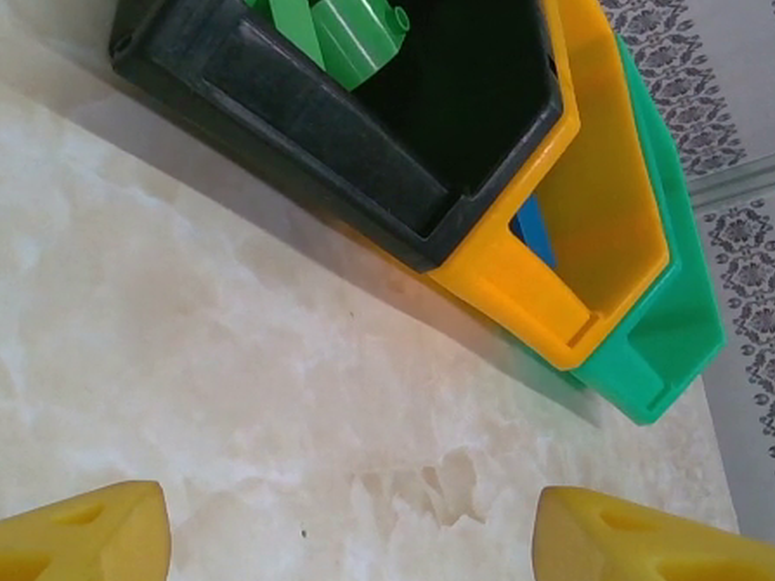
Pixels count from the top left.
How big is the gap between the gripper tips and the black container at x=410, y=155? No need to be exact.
12 cm

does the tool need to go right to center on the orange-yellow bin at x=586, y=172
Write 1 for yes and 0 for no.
1

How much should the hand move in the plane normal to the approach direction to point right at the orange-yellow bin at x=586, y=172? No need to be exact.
right by 11 cm / down by 3 cm

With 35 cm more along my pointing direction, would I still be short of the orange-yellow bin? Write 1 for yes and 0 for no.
0

